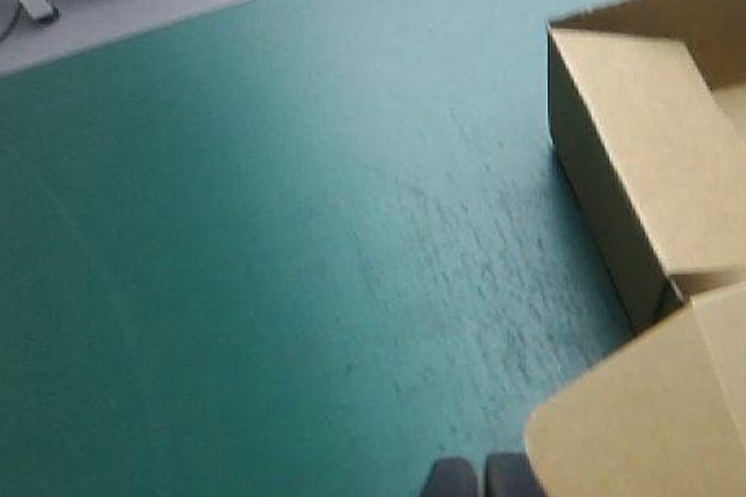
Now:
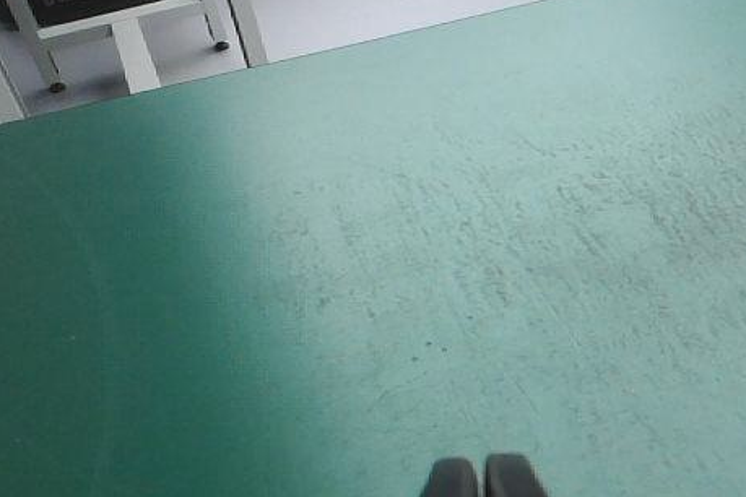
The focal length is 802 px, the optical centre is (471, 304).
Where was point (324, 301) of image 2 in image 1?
[352, 371]
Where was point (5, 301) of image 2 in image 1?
[41, 352]
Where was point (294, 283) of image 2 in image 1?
[321, 344]
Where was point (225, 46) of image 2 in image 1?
out of view
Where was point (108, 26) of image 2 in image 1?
out of view
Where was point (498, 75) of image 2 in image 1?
[517, 31]
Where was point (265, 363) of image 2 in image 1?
[303, 449]
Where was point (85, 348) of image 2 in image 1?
[130, 420]
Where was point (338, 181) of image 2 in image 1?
[353, 196]
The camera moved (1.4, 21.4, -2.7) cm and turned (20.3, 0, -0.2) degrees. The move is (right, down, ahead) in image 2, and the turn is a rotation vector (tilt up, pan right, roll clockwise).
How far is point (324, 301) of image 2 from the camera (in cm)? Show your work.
In image 1: (352, 371)
Lens distortion: small
With the camera's turn undone = (352, 371) rotated by (-20.3, 0, 0.2) degrees = (339, 679)
Shift in y = 679 − 301 = 378 px
Pixels from centre = 679 − 304 = 375 px
Depth = (focal length × move down − pixels from centre × move ahead) ÷ shift = (802 × 21.4 − 375 × (-2.7)) ÷ 378 = (17162.8 − (-1012.5)) ÷ 378 = 18175.3 ÷ 378 = 48.1 cm
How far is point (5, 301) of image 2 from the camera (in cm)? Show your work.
In image 1: (41, 352)
Lens distortion: small
With the camera's turn undone = (41, 352) rotated by (-20.3, 0, 0.2) degrees = (2, 655)
Shift in y = 655 − 301 = 354 px
Pixels from centre = 655 − 304 = 351 px
Depth = (focal length × move down − pixels from centre × move ahead) ÷ shift = (802 × 21.4 − 351 × (-2.7)) ÷ 354 = (17162.8 − (-947.7)) ÷ 354 = 18110.5 ÷ 354 = 51.2 cm
